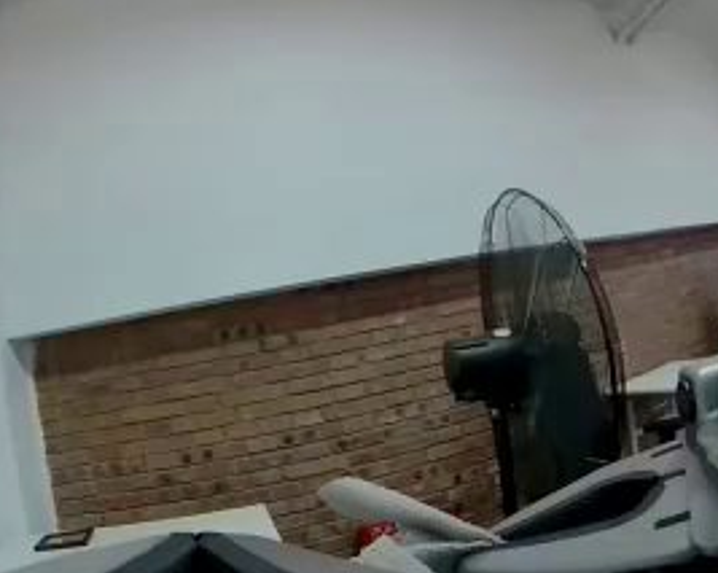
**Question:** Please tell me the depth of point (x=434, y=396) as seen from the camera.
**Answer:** ~1.631 m

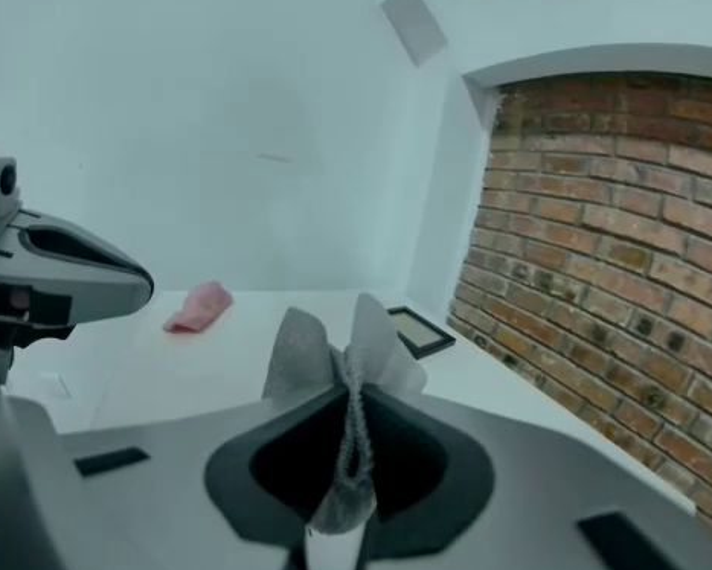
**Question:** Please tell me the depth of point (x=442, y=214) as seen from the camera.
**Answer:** ~0.616 m

